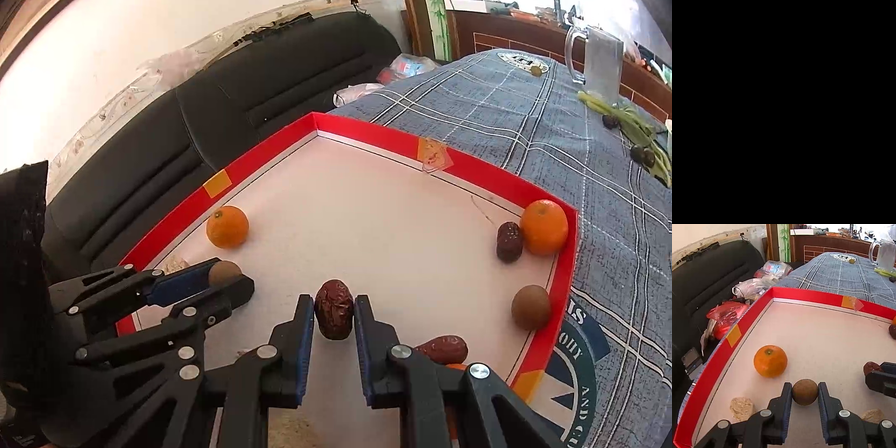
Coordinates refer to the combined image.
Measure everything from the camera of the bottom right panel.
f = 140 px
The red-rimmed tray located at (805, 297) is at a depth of 9 in.
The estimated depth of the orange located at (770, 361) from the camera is 5 in.
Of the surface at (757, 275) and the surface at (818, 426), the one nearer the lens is the surface at (818, 426).
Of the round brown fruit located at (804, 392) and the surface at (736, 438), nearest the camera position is the surface at (736, 438).
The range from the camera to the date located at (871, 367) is 5 in.
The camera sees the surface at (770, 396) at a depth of 5 in.
